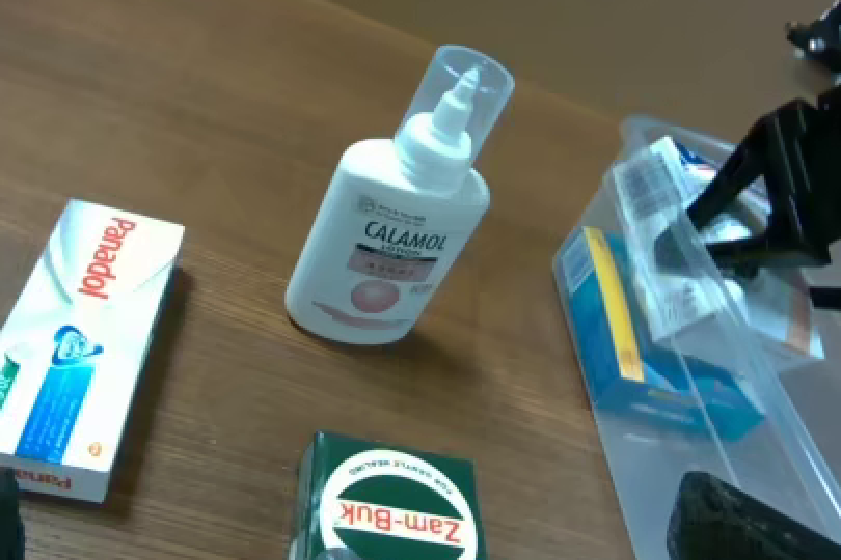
Left/right direction to push the small white bottle to the white Panadol box seen at (42, 411): left.
If the robot picked up the white Panadol box seen at (42, 411), it would carry it to the small dark green Zam-Buk box seen at (387, 548) by moving it to the right in the frame.
The vertical direction in the picture that takes the small white bottle to the white Panadol box seen at (42, 411) is down.
In this shot, the vertical image direction of the small dark green Zam-Buk box seen at (387, 548) with respect to the white Panadol box seen at (42, 411) is down.
